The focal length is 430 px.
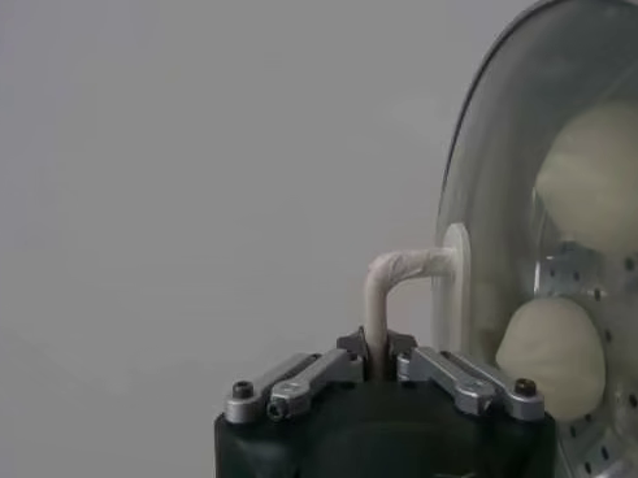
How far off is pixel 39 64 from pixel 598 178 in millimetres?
537

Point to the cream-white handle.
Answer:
(396, 276)

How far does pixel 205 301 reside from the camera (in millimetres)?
466

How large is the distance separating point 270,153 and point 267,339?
0.20 meters

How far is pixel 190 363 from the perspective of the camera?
464 millimetres

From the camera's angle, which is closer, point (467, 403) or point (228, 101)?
point (467, 403)

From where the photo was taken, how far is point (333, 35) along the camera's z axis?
0.48m

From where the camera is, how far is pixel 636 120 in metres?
0.21

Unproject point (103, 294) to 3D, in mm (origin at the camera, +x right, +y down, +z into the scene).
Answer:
(-229, 59, 471)

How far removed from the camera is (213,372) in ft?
1.52

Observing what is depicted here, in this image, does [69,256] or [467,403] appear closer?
[467,403]

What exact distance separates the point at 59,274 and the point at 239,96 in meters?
0.27

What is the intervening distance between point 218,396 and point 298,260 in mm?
167

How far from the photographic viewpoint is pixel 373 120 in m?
0.48

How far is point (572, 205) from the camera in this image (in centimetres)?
20.1

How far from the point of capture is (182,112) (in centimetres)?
47.5

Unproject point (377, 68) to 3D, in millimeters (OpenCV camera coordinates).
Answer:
(66, -192, 477)
